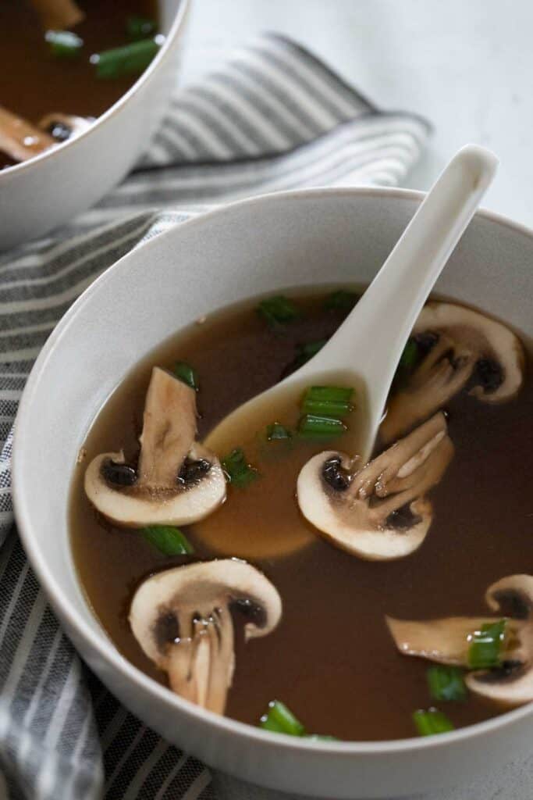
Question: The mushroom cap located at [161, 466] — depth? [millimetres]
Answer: 475

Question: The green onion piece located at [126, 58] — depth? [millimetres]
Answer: 597

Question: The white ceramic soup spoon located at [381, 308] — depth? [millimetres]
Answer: 490

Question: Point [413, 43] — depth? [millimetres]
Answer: 648

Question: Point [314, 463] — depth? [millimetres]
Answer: 477

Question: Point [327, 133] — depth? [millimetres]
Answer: 593

